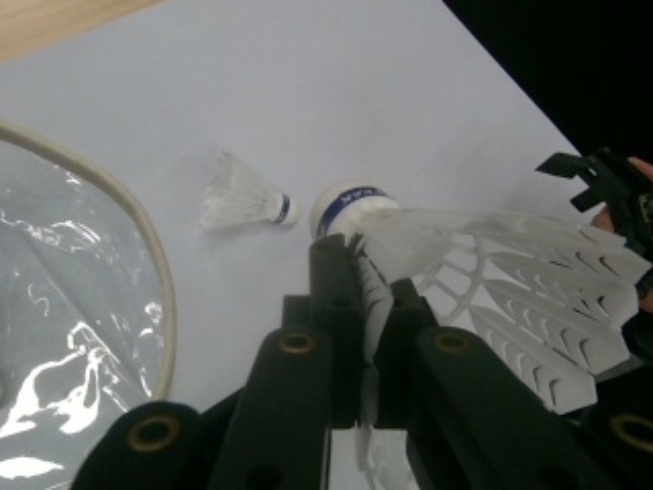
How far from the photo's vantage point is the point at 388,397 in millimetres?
81

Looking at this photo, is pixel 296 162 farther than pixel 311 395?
Yes

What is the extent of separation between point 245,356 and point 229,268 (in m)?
0.071

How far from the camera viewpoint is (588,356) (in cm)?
12.2

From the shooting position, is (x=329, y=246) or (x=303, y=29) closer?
(x=329, y=246)

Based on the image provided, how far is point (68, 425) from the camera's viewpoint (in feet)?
0.934

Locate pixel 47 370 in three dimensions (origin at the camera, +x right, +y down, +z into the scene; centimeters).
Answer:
(-18.9, 8.5, 28.9)

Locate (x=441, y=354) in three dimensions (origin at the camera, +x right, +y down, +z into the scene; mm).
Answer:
(18, 17, 70)

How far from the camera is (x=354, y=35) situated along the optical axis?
0.491 m

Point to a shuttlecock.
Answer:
[486,270]

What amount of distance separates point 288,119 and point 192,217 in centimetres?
13.9

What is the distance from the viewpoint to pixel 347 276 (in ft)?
0.310

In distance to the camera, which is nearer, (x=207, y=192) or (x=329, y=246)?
(x=329, y=246)

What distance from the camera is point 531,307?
0.141 metres

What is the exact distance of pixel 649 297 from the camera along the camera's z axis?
441 millimetres

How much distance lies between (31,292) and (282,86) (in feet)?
0.931

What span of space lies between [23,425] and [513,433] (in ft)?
1.069

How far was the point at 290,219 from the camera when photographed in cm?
37.6
